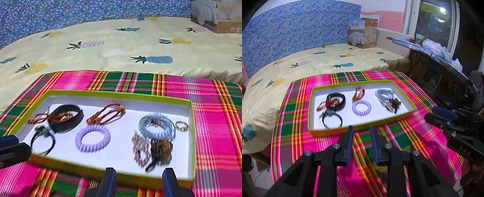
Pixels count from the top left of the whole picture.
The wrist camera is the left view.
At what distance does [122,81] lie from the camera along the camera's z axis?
0.411 metres

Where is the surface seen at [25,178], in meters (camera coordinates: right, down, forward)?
(-0.142, 0.108, 0.216)

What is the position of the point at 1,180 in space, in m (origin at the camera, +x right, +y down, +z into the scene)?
(-0.187, 0.114, 0.213)

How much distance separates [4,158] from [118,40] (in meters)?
0.937

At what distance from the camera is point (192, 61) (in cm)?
68.3

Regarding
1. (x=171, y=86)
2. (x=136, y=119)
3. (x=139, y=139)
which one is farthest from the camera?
(x=171, y=86)

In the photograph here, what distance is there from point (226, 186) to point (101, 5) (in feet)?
4.718

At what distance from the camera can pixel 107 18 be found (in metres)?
1.373

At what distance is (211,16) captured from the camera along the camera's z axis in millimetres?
1159

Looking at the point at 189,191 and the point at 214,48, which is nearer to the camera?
the point at 189,191

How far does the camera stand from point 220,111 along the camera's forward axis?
0.992ft

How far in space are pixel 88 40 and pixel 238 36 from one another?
1064 mm

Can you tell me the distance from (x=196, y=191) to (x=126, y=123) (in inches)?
6.10

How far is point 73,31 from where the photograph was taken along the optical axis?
122.1 centimetres

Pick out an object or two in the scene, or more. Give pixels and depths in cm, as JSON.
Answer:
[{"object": "tray", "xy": [119, 161], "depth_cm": 23.3}]

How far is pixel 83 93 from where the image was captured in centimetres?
33.6

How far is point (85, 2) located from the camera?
126.4 cm

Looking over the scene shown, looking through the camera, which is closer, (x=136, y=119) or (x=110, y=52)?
(x=136, y=119)
